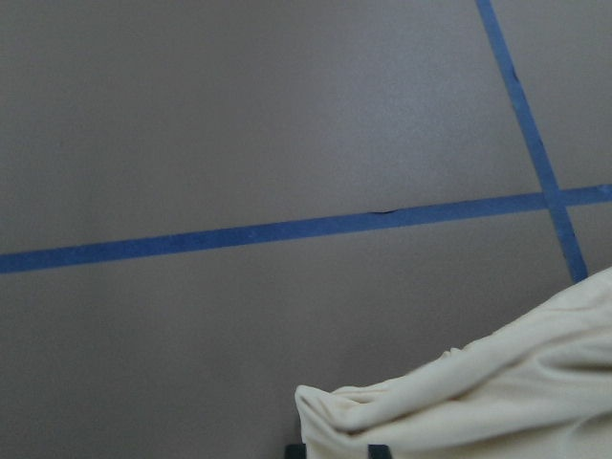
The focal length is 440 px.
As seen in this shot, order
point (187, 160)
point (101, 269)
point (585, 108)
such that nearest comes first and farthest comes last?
point (101, 269) < point (187, 160) < point (585, 108)

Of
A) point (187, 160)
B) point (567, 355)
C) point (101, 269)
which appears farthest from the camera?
point (187, 160)

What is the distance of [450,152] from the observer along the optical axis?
0.830 ft

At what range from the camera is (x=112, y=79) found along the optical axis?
261 mm

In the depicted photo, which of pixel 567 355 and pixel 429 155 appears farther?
pixel 429 155

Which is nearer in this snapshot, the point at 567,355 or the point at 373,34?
the point at 567,355

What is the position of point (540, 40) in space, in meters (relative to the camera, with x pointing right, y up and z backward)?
(0.149, 0.122, -0.282)

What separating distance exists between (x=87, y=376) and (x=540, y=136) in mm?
273

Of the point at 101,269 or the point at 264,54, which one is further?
the point at 264,54

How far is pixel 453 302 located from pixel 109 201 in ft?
0.612

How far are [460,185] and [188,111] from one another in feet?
0.523

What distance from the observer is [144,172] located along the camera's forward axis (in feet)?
0.796

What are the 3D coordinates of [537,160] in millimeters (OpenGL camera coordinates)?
(132, 41, -253)

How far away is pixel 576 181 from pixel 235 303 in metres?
0.200

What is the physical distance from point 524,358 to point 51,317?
0.222m

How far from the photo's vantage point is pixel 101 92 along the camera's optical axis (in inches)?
10.17

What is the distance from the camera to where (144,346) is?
0.697 ft

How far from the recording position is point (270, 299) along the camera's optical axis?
222 mm

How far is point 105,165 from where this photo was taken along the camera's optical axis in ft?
0.797

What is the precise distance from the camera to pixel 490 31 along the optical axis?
28.3 centimetres

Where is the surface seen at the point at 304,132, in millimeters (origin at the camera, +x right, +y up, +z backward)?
(-1, 57, -254)

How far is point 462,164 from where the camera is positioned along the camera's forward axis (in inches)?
9.87

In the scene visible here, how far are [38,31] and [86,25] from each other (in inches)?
1.14
